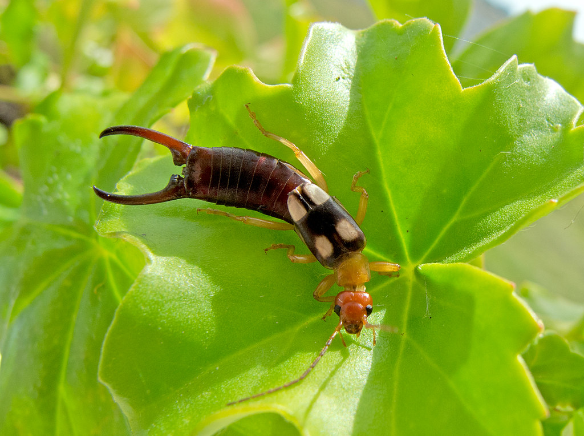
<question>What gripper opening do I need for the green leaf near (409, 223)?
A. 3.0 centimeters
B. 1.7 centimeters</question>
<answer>A</answer>
